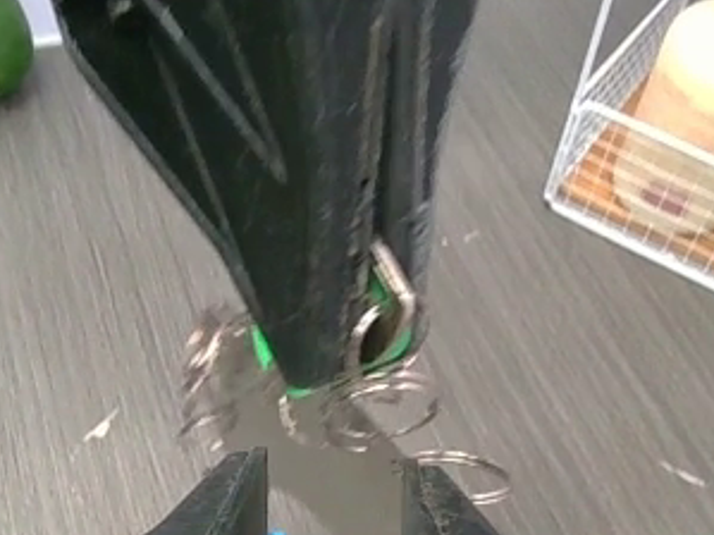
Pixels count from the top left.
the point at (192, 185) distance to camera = 166 mm
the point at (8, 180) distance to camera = 564 mm
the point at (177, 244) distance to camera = 539 mm
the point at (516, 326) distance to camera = 520 mm
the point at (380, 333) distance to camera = 158 mm
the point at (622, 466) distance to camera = 464 mm
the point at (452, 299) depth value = 530 mm
